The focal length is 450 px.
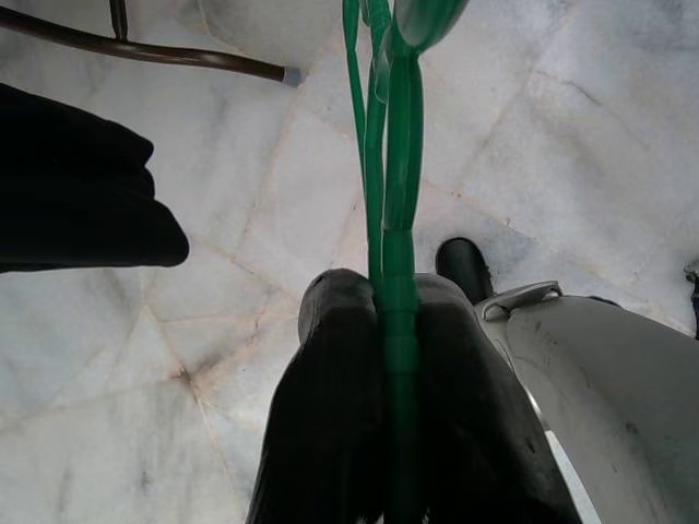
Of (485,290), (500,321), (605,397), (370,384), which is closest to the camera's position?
(370,384)

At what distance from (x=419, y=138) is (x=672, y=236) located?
2.190ft

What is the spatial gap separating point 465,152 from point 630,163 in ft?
0.718

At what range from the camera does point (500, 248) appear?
630 millimetres

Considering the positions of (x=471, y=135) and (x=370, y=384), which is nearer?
(x=370, y=384)

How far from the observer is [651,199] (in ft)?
1.937

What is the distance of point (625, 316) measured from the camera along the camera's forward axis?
218 mm

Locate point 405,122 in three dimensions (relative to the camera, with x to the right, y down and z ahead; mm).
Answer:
(9, -22, 71)

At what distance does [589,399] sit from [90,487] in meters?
0.958

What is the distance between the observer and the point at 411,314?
2.84 inches

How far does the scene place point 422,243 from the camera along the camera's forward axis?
2.133 feet

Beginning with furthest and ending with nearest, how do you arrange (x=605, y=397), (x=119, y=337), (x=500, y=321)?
(x=119, y=337) → (x=500, y=321) → (x=605, y=397)

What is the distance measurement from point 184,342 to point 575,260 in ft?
2.064

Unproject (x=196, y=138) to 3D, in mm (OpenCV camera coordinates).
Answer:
(-245, -196, 698)

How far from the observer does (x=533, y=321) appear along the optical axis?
0.257 metres

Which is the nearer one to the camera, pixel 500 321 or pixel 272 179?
pixel 500 321

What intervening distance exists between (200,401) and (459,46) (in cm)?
69.2

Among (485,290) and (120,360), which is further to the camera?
(120,360)

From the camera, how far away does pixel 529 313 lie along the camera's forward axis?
0.889 ft

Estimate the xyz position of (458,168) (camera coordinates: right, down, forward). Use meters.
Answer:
(0.152, -0.133, 0.627)

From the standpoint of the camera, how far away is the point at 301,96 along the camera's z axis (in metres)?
0.662

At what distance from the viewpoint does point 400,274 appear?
75mm

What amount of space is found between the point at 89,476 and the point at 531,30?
3.482ft
